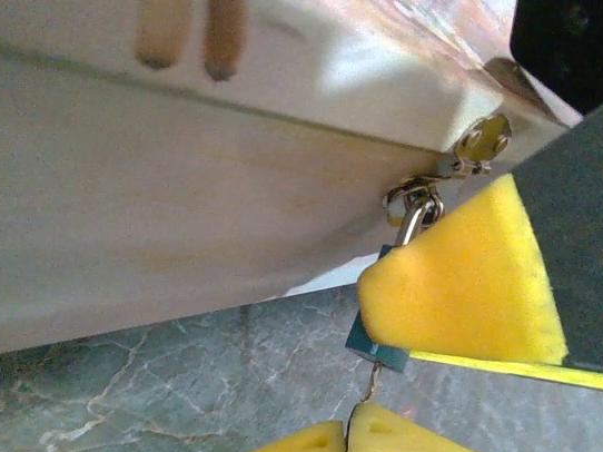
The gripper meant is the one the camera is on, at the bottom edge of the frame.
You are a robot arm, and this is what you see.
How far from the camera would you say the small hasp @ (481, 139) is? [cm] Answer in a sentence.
The small hasp @ (481, 139) is at a depth of 10 centimeters.
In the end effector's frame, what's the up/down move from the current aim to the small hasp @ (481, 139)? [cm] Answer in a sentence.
In the gripper's frame, the small hasp @ (481, 139) sits relative to its pointing line, up or down, at 6 centimeters up.
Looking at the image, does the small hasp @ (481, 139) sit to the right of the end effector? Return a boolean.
true
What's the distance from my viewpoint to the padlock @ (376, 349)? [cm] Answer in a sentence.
The padlock @ (376, 349) lies at roughly 10 centimeters from the camera.
